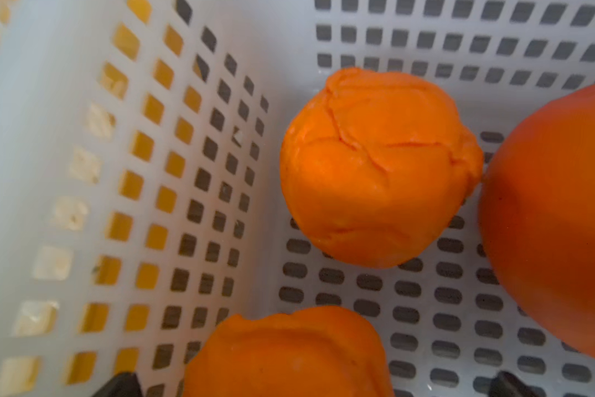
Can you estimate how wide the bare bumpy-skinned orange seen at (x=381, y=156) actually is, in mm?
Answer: The bare bumpy-skinned orange seen at (x=381, y=156): about 55 mm.
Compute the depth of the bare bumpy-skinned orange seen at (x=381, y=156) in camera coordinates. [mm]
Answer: 105 mm.
